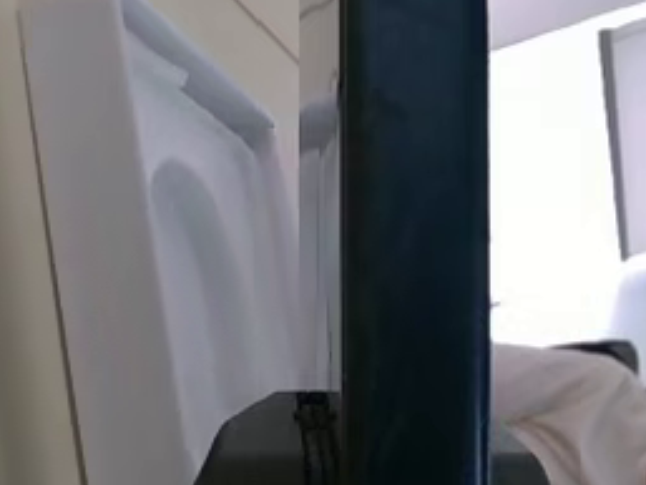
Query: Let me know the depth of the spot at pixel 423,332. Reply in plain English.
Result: I'd estimate 0.062 m.
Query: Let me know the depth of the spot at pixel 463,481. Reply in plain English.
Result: I'd estimate 0.061 m.
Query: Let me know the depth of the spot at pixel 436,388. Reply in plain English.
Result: I'd estimate 0.062 m.
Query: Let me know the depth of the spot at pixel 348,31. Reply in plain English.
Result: I'd estimate 0.066 m.
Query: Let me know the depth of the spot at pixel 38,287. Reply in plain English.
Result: I'd estimate 0.229 m.
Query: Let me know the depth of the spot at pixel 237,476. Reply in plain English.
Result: I'd estimate 0.074 m.
